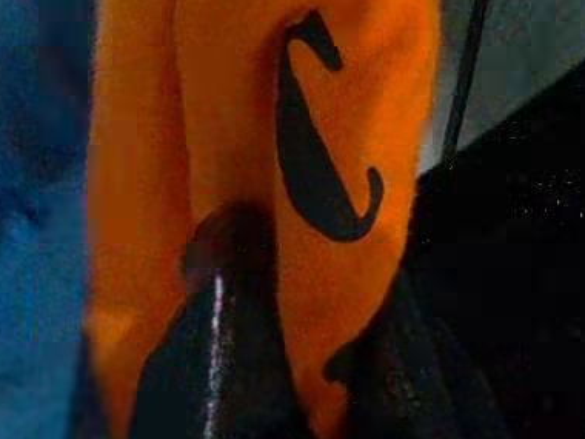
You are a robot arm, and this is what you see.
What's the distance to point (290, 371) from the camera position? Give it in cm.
Roughly 6.7 cm.

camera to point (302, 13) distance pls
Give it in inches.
That's 2.7 in.

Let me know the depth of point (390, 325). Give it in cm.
Looks like 6.6 cm.

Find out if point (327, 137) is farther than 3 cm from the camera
yes

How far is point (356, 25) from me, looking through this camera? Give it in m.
It's 0.065 m away.

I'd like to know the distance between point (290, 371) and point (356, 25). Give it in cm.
That's roughly 3.7 cm.

